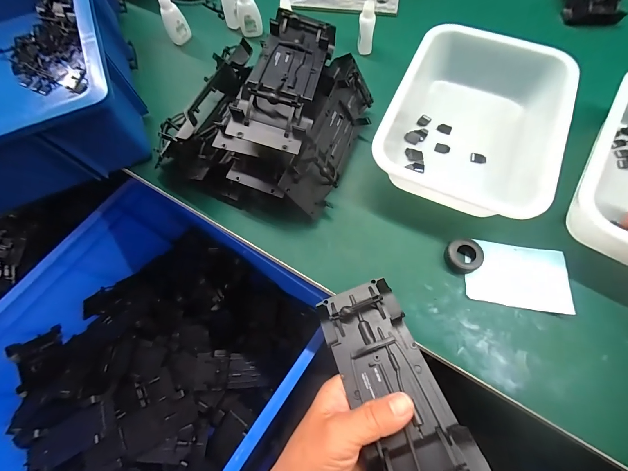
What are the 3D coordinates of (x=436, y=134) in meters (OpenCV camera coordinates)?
(0.166, -0.136, 0.378)

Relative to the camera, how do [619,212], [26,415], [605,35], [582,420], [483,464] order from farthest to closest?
[26,415] → [605,35] → [619,212] → [582,420] → [483,464]

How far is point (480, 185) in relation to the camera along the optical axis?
1.084 ft

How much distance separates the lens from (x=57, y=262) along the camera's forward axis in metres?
0.53

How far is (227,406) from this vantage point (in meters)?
0.64

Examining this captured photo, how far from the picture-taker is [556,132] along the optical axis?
30.2cm

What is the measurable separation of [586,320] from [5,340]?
877mm

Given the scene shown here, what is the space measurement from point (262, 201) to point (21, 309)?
1.702ft

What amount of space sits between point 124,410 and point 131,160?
20.29 inches

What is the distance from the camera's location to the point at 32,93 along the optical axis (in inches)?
17.60

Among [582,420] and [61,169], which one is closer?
[582,420]

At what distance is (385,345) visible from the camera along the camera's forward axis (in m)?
0.24

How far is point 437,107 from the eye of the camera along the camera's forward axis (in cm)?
39.4

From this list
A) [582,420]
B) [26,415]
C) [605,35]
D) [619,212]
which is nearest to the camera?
[582,420]

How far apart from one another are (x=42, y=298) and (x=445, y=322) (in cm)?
68.9

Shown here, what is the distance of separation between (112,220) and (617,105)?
0.80 meters

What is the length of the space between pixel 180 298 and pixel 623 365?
2.377 ft

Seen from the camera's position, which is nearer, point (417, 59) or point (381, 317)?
point (381, 317)

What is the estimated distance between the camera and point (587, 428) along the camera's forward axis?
24.8 cm

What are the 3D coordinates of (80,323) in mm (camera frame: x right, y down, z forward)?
(-506, 190, 632)

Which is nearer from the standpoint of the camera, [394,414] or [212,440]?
[394,414]

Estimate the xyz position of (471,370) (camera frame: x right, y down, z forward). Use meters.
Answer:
(0.155, 0.132, 0.272)

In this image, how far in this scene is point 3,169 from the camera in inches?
12.54
